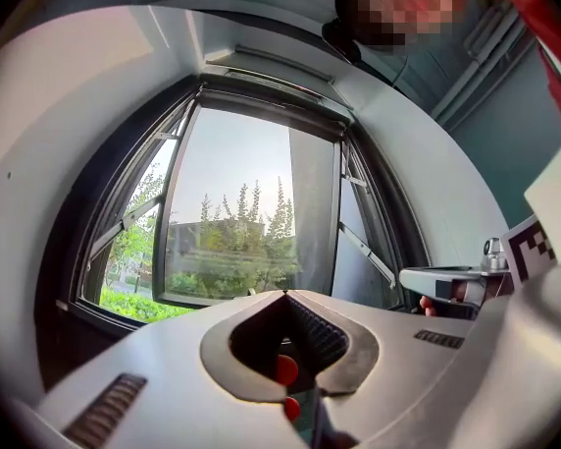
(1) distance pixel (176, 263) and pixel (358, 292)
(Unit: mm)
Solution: About 656 mm
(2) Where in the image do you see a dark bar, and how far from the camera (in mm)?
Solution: (272, 92), 471 mm
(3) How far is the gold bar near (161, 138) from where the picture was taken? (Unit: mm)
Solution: Not found
